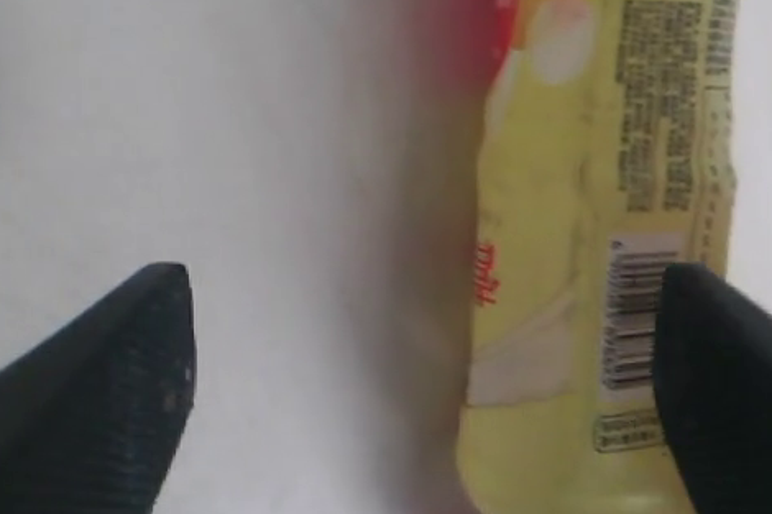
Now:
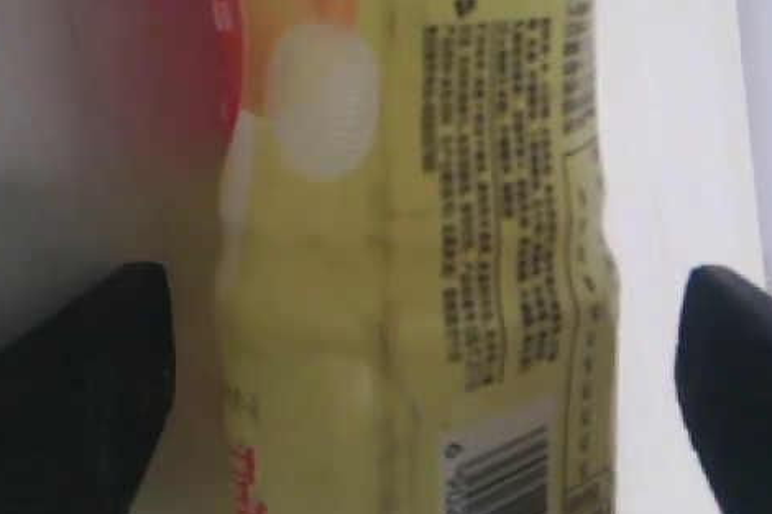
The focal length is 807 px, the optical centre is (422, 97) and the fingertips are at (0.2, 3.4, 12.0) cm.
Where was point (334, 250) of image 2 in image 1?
[558, 123]
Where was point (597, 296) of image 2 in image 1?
[717, 179]
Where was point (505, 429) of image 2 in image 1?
[650, 243]
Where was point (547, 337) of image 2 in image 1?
[682, 193]
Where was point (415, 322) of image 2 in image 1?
[601, 166]
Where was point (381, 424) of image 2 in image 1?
[574, 224]
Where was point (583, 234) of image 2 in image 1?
[713, 140]
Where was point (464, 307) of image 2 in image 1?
[631, 163]
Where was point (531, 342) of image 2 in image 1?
[671, 193]
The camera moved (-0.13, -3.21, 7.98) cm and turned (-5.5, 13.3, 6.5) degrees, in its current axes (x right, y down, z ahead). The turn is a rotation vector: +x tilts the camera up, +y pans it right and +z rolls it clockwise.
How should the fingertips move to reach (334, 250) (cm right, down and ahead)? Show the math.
In image 1: (558, 123)
Lens distortion: small
With the camera's turn undone = (558, 123) rotated by (5.5, -13.3, -6.5) degrees = (367, 41)
Shift in y = 41 - 250 = -209 px
Pixels from centre = 41 - 97 = -56 px
Depth = (focal length * move down - pixels from centre * move ahead) / shift = (807 * (-3.21) - (-56) * 7.98) / (-209) = (-2590.47 - (-446.88)) / (-209) = -2143.59 / (-209) = 10.3 cm
Right of the camera = (x - centre x) * depth / focal length = (334 - 422) * 10.3 / 807 = -1.1 cm
Down from the camera = (y - centre y) * depth / focal length = (250 - 97) * 10.3 / 807 = 2.0 cm
Offset = (right, down, depth) - fingertips = (-1.1, 2.0, 10.3) - (0.2, 3.4, 12.0) = (-1.3, -1.4, -1.7) cm
Would closing now pinch that exact spot? no
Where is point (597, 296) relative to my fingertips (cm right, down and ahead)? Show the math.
In image 1: (717, 179)
Lens distortion: small
With the camera's turn undone = (717, 179) rotated by (5.5, -13.3, -6.5) degrees = (520, 77)
Shift in y = 77 - 296 = -219 px
Pixels from centre = 77 - 97 = -20 px
Depth = (focal length * move down - pixels from centre * move ahead) / shift = (807 * (-3.21) - (-20) * 7.98) / (-219) = (-2590.47 - (-159.6)) / (-219) = -2430.87 / (-219) = 11.1 cm
Right of the camera = (x - centre x) * depth / focal length = (597 - 422) * 11.1 / 807 = 2.4 cm
Down from the camera = (y - centre y) * depth / focal length = (296 - 97) * 11.1 / 807 = 2.7 cm
Offset = (right, down, depth) - fingertips = (2.4, 2.7, 11.1) - (0.2, 3.4, 12.0) = (2.2, -0.7, -0.9) cm
Would closing now pinch that exact spot? maybe
